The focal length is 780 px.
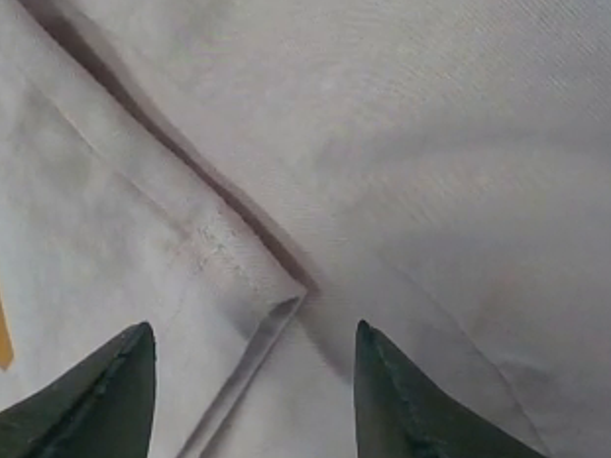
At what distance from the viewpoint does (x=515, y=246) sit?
0.159 meters

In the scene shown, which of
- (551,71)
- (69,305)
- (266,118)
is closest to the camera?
(551,71)

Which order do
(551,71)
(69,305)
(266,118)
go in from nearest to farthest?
(551,71) → (266,118) → (69,305)

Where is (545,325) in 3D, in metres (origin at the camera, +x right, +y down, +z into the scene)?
(0.050, 0.020, 0.163)

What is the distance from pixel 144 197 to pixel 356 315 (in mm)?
55

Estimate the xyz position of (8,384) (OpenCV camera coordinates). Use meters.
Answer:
(-0.085, 0.044, 0.216)

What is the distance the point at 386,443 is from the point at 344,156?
0.235 ft

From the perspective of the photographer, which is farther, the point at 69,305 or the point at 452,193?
the point at 69,305

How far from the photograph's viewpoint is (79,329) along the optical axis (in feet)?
0.625

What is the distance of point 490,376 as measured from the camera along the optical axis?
0.171 meters

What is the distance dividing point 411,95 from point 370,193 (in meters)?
0.023

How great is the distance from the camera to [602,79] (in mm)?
137

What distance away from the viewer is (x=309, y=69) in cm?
15.5

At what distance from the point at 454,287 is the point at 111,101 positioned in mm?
85

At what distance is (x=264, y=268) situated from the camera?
0.169 metres

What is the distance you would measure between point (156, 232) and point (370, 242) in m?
0.049

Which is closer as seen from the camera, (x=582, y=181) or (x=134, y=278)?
(x=582, y=181)

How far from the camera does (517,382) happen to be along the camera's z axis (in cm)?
17.0

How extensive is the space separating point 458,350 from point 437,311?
10mm

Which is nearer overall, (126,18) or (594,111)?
(594,111)

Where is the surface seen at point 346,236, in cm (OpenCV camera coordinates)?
(0.9, 0.2, 16.7)

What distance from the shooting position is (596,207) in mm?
151

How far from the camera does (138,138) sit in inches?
6.67
